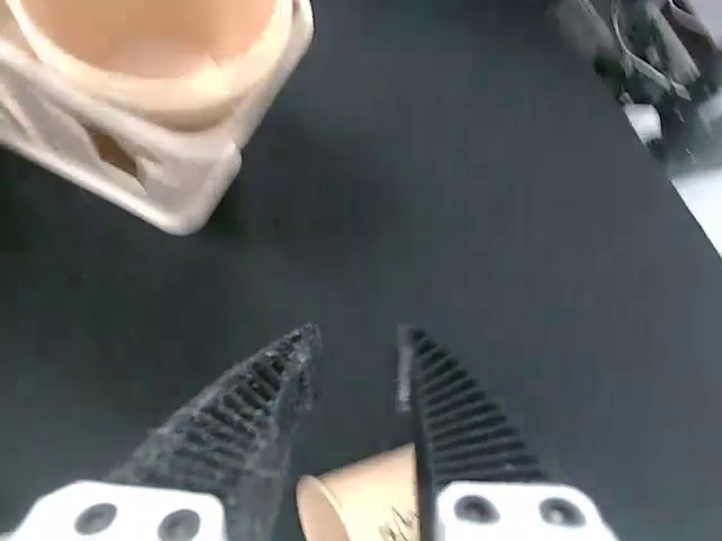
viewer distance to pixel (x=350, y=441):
326 mm
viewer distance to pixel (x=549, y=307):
402 mm
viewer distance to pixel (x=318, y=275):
333 mm
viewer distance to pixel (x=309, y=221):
335 mm
